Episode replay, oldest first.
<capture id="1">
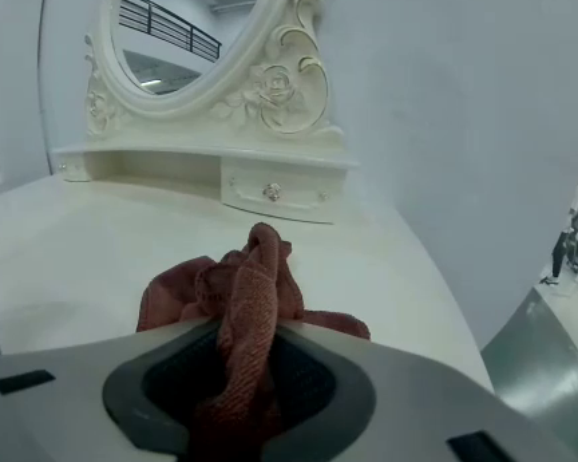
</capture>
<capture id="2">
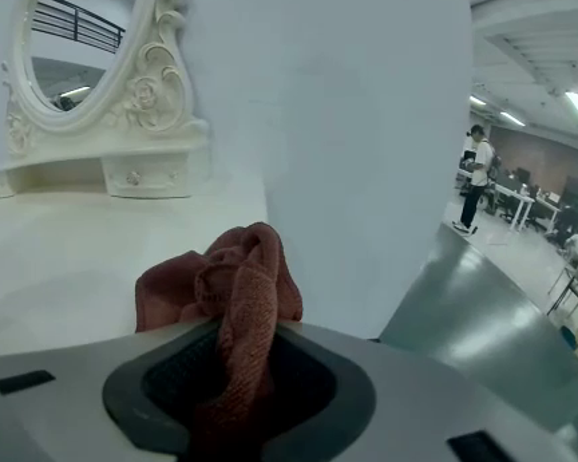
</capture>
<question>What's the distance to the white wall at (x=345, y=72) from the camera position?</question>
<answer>That's 35.4 cm.</answer>
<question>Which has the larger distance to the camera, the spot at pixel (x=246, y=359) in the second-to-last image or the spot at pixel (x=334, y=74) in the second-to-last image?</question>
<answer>The spot at pixel (x=334, y=74) in the second-to-last image, I'd say.</answer>
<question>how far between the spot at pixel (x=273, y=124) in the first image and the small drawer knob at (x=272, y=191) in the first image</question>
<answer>Around 15.7 cm, point to point.</answer>
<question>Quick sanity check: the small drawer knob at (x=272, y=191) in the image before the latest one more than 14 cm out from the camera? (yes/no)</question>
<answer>Yes</answer>
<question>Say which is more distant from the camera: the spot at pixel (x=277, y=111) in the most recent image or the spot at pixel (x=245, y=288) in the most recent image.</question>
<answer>The spot at pixel (x=277, y=111) in the most recent image is the more distant one.</answer>
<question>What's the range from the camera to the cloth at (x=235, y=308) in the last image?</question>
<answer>It's roughly 9.0 cm from the lens.</answer>
